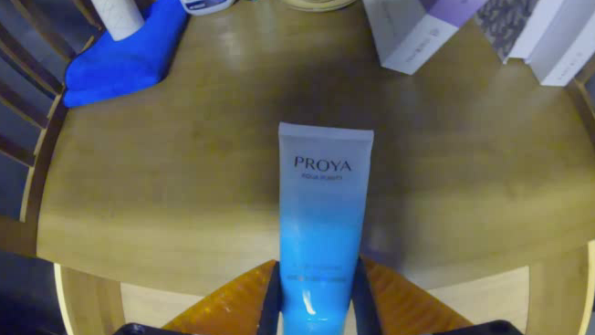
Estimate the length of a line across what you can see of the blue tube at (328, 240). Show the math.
Actual size: about 3.3 cm
Edge pixels: (279, 236), (359, 244)
Size in pixels = sqrt((359 - 279)^2 + (244 - 236)^2) = 80 px
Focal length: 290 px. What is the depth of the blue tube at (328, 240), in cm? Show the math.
Depth = focal length * actual size / size in pixels = 290 * 3.3 / 80 = 12.0 cm
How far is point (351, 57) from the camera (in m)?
0.232
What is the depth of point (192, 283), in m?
0.158
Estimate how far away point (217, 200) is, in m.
0.184
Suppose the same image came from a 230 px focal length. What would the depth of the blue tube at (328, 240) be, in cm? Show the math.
Depth = focal length * actual size / size in pixels = 230 * 3.3 / 80 = 9.5 cm
